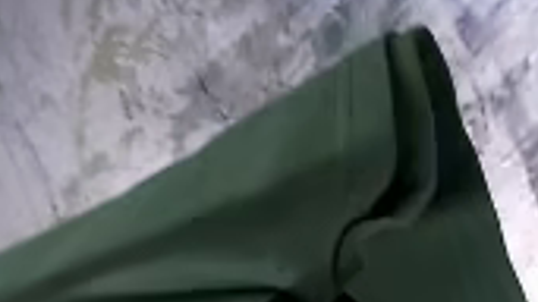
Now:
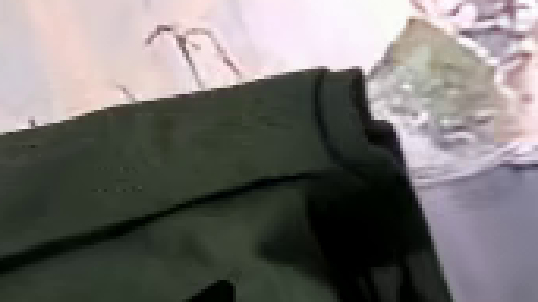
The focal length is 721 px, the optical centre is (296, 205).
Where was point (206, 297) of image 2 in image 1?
on the gripper
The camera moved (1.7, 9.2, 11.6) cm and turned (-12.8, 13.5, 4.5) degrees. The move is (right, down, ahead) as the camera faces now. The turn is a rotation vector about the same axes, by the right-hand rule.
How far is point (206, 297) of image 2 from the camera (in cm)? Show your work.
Match in image 1: it moves with the camera, so can't triangulate
Estimated depth: about 15.5 cm
